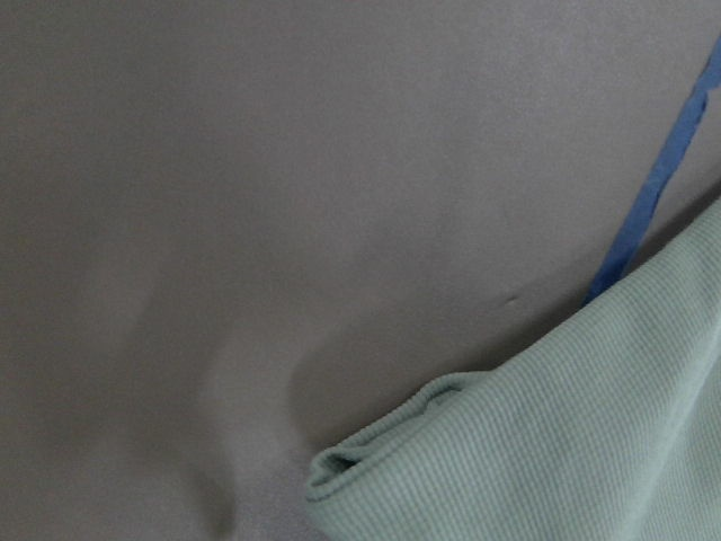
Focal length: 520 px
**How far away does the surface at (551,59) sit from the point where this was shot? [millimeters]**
174 mm

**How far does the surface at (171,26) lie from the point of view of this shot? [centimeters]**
14.2 cm

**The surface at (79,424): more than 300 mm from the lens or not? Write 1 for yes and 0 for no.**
0

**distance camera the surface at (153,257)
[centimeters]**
14.4 cm

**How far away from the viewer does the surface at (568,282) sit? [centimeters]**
18.2 cm

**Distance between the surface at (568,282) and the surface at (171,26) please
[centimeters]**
14.8 cm

